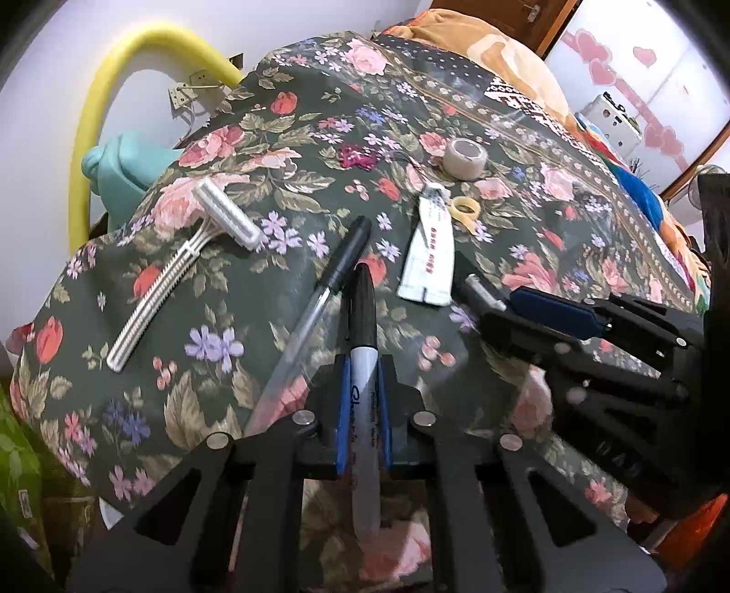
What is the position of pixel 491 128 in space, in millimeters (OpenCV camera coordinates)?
(154, -204, 276)

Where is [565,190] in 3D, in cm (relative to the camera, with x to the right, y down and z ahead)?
(24.6, -12.7, 26.3)

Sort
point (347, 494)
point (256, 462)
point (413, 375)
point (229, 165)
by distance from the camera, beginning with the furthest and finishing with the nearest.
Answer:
point (229, 165), point (413, 375), point (347, 494), point (256, 462)

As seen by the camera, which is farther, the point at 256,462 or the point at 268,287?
the point at 268,287

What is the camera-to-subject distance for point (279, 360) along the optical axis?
4.61 inches

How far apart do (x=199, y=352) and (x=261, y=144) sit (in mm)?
146

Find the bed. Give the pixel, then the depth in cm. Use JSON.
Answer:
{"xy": [570, 215], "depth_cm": 24.0}

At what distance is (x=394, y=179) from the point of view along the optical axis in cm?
18.2

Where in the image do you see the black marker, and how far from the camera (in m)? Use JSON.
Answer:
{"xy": [364, 347], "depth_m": 0.117}

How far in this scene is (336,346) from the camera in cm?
12.9

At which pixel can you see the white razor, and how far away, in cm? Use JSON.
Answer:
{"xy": [192, 256], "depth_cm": 11.5}

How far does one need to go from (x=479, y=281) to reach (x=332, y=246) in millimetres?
86

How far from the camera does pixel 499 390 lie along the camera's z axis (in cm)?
12.0

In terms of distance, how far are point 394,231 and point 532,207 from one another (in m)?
0.163

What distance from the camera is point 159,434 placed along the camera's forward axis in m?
0.088

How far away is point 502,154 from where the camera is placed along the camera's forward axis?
262 mm

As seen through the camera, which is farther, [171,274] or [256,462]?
[171,274]

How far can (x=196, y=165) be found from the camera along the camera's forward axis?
0.154m

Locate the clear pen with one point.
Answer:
(320, 297)

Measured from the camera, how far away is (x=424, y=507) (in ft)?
0.297
